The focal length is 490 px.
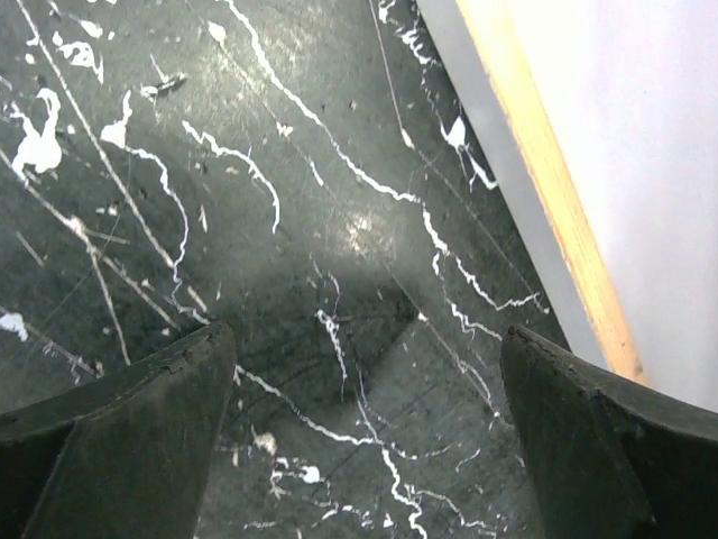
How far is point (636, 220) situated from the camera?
0.209 meters

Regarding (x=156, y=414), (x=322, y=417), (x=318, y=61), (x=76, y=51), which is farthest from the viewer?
(x=322, y=417)

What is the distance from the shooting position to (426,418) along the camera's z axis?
18.7 cm

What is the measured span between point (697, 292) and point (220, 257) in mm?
227

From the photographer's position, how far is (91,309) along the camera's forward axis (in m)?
0.137

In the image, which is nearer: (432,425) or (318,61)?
(318,61)

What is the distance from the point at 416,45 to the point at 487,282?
0.088 m

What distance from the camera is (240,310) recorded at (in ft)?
0.500

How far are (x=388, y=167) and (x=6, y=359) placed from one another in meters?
0.123

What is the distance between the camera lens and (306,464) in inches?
6.73

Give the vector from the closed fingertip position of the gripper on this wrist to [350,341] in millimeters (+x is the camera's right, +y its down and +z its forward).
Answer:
(-5, 6, 19)

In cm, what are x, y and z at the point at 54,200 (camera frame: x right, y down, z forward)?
(-8.0, -1.8, 12.9)

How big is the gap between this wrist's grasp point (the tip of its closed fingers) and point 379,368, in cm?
3.1

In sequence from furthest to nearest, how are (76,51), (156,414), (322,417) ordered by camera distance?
1. (322,417)
2. (76,51)
3. (156,414)

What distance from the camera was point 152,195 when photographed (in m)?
0.137

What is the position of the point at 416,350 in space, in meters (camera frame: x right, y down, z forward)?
(0.022, 0.030, 0.179)

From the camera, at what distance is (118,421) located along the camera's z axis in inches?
3.29

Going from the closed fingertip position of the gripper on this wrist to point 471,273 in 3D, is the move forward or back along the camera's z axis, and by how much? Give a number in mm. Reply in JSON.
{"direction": "forward", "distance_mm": 32}

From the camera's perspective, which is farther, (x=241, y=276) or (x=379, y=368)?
(x=379, y=368)

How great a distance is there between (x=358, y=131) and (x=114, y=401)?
0.347 feet

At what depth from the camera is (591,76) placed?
0.185 meters

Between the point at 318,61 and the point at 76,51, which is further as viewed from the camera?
the point at 318,61

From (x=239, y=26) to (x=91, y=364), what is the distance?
4.11 inches

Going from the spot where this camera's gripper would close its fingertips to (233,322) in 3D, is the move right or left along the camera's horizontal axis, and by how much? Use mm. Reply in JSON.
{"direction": "left", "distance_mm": 41}

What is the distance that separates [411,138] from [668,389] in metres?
0.190

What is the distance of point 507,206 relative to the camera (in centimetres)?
18.2

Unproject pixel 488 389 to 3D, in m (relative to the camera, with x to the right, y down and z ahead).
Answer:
(0.053, 0.049, 0.195)
